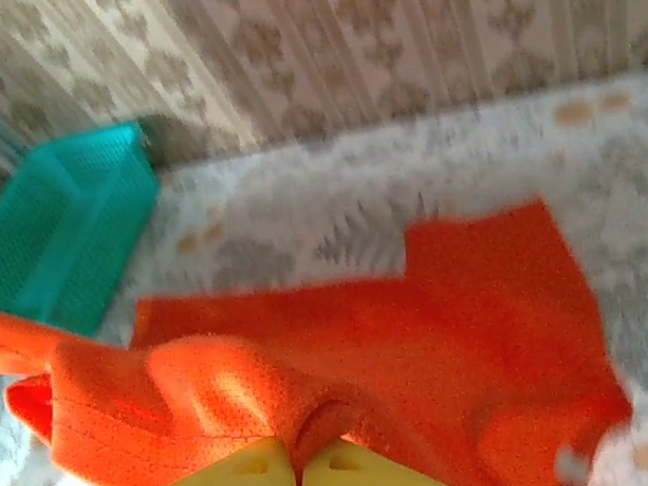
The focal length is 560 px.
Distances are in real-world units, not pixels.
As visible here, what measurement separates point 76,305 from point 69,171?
321 mm

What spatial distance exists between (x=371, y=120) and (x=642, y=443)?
0.48m

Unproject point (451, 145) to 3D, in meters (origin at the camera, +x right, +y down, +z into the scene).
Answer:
(0.149, -0.113, 0.668)

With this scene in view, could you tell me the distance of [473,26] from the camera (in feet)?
2.03

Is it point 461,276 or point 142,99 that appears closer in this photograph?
point 461,276

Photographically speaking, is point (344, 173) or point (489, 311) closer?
point (489, 311)

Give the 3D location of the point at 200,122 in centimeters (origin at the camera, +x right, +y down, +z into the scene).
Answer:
(-18.0, -17.4, 80.8)

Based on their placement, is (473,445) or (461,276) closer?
(473,445)

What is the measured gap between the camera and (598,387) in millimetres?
448

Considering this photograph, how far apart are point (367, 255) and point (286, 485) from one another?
55.8 cm

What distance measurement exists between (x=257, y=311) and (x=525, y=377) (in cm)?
29.2

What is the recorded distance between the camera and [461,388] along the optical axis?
0.48 m

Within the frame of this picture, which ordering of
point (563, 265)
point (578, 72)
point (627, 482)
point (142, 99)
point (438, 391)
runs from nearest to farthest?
1. point (627, 482)
2. point (438, 391)
3. point (563, 265)
4. point (578, 72)
5. point (142, 99)

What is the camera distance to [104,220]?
729 millimetres

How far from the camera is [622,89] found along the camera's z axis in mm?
613

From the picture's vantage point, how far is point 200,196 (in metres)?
0.81

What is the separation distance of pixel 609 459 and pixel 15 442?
0.67 m

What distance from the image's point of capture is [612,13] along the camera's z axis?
0.58 metres

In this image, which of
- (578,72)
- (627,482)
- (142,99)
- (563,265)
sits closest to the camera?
(627,482)

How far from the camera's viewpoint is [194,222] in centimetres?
78.7

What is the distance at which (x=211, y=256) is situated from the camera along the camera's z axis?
731mm

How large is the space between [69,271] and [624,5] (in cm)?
67.5

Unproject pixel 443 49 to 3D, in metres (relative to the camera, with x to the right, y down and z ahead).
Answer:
(0.134, -0.219, 0.647)
